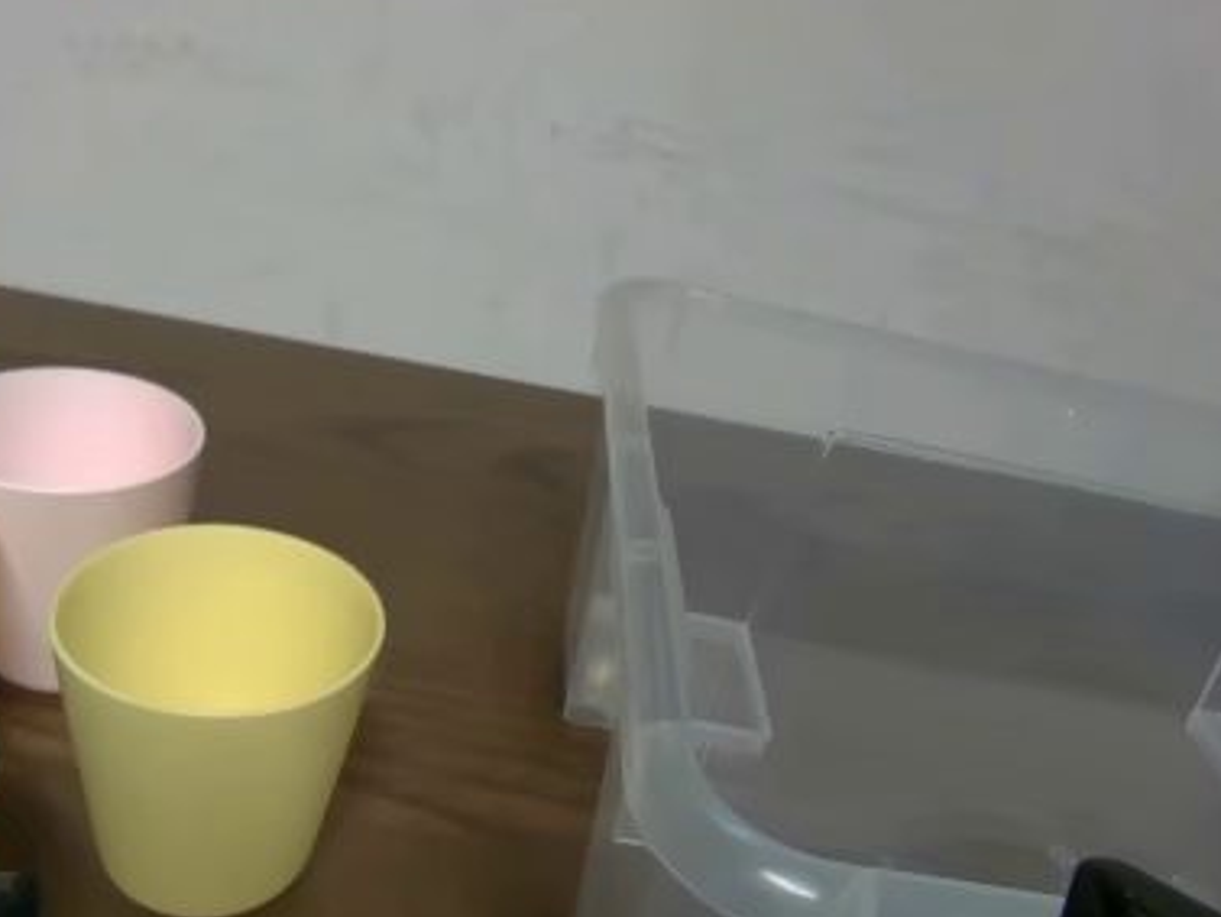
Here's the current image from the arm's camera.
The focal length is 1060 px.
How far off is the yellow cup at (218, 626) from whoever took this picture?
29.3 cm
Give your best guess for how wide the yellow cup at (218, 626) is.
6.8 cm
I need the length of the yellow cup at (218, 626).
9.9 cm
